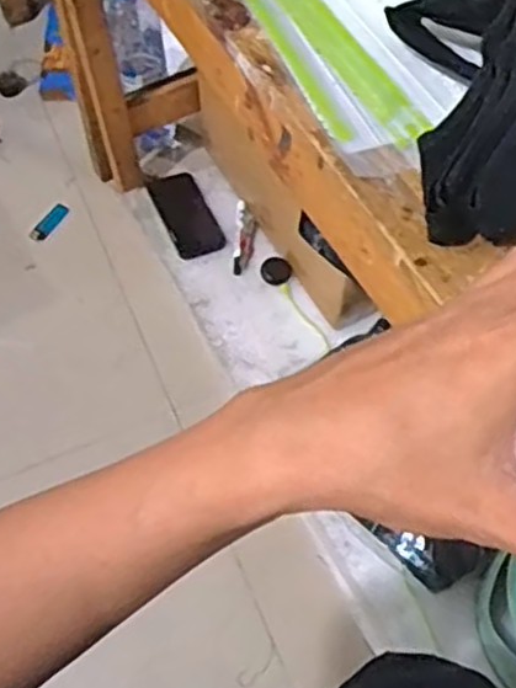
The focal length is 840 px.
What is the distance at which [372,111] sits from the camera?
57.1cm

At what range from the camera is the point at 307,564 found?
45.03 inches

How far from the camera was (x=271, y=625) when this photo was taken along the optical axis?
1.146m

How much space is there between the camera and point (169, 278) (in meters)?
1.341

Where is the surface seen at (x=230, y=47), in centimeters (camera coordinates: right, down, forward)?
(-2.0, -21.7, 60.5)

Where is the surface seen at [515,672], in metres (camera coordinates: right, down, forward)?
(0.315, 0.401, 1.021)

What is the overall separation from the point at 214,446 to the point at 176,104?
112.8cm

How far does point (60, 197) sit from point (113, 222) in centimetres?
13.9

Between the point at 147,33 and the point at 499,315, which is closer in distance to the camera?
the point at 499,315

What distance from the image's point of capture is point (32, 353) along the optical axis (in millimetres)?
1308

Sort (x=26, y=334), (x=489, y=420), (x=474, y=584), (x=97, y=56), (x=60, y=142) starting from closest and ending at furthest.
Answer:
1. (x=489, y=420)
2. (x=474, y=584)
3. (x=97, y=56)
4. (x=26, y=334)
5. (x=60, y=142)

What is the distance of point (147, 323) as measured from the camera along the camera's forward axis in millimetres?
1317

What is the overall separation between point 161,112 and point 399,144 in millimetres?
874

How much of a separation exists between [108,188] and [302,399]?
1199mm

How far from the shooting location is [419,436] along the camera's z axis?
29.4cm

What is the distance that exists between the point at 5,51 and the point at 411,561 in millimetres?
1176

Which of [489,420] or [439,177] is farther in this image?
[439,177]

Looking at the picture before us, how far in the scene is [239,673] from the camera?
1.086 m

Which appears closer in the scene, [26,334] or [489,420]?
[489,420]

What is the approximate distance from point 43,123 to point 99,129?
0.221 meters

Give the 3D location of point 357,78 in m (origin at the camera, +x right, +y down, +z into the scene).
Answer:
(0.071, -0.190, 0.586)

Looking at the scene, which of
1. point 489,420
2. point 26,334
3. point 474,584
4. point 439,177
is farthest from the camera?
point 26,334

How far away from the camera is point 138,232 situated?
4.535 feet
